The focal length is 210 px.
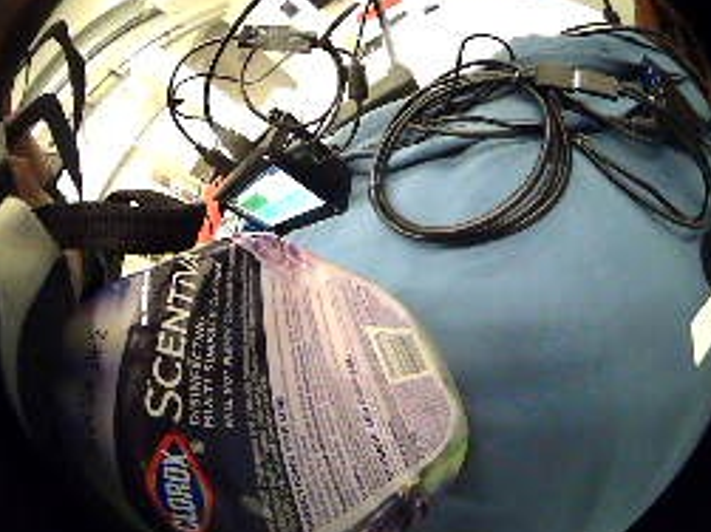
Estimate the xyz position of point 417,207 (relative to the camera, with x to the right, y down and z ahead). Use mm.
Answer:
(49, -46, 161)

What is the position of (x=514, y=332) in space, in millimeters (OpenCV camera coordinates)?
(79, 35, 90)

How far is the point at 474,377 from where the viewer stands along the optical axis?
0.319 feet

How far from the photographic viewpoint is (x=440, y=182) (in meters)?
0.152

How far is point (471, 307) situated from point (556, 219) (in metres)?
0.070

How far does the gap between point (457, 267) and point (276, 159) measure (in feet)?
0.531

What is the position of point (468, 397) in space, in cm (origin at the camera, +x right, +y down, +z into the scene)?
(5.9, 7.2, 9.6)

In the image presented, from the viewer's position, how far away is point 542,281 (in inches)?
3.40

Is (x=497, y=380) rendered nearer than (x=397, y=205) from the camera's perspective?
Yes

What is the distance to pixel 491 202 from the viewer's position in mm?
118

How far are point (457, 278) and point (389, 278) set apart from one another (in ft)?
0.173

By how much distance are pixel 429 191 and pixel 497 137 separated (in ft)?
0.226

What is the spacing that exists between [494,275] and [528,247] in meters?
0.025

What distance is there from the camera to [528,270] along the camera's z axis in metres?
0.093

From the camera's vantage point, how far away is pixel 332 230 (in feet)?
0.743

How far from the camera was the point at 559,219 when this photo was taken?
0.278 ft

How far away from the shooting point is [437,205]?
149 millimetres

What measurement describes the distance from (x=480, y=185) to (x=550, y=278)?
0.255ft

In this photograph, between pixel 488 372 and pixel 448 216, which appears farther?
pixel 448 216

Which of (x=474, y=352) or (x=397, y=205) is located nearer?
(x=474, y=352)

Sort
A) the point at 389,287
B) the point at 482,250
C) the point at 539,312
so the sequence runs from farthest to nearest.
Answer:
the point at 389,287, the point at 482,250, the point at 539,312

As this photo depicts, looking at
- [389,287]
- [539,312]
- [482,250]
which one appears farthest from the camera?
[389,287]

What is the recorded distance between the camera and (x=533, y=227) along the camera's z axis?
9.5 centimetres
